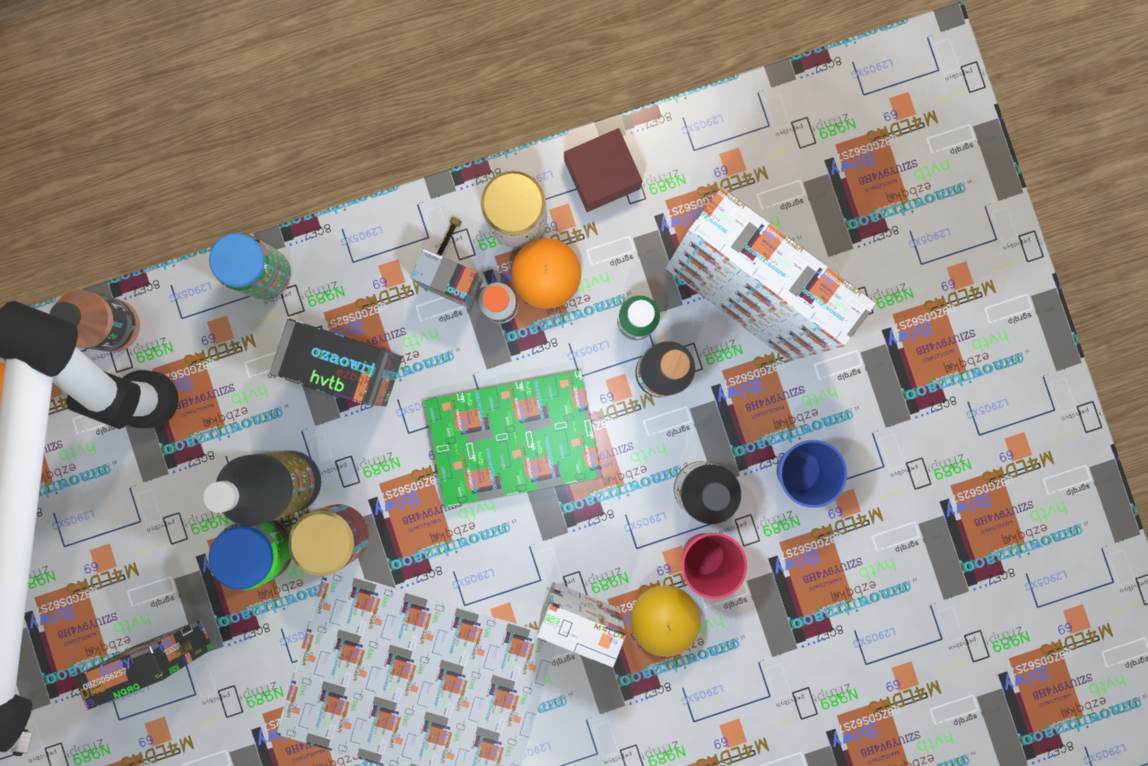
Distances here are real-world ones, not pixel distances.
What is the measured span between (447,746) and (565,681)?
164 mm

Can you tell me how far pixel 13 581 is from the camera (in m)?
1.158

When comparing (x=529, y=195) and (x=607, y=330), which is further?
(x=607, y=330)

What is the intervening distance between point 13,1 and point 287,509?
132.8 centimetres

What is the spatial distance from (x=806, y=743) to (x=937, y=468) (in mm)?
370

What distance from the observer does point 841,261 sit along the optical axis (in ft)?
4.928

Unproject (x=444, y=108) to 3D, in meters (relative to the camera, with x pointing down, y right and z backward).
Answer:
(-0.482, -0.228, -2.151)

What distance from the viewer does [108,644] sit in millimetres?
1488

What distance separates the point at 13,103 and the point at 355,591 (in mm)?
1229

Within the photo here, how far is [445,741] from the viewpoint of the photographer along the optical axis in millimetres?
1484

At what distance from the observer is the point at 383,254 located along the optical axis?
1502 millimetres

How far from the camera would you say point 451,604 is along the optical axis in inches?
58.63

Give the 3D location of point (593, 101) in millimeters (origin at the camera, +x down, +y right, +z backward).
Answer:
(-495, 34, -2151)

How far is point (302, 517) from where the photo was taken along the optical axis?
4.544ft

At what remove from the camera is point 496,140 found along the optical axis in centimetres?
214.9

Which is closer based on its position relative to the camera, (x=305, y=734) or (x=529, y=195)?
(x=529, y=195)
